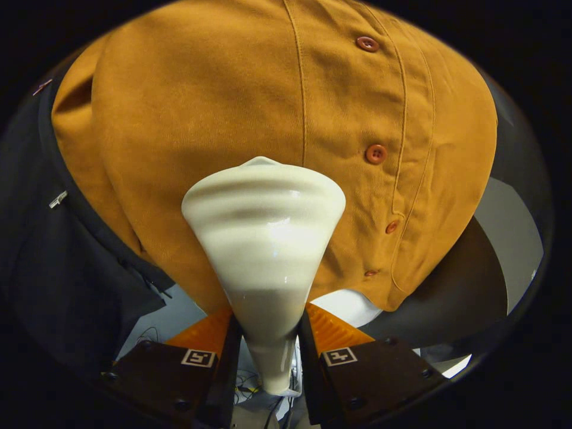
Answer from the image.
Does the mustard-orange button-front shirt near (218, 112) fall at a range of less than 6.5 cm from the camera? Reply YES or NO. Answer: NO.
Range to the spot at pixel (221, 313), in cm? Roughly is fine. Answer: That's 12 cm.
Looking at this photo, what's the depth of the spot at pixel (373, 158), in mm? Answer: Maybe 121 mm.
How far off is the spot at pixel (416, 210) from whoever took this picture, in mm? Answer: It's roughly 159 mm from the lens.
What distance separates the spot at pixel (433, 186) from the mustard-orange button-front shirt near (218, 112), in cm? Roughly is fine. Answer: 19 cm
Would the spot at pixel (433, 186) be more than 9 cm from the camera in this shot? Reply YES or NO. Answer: YES.
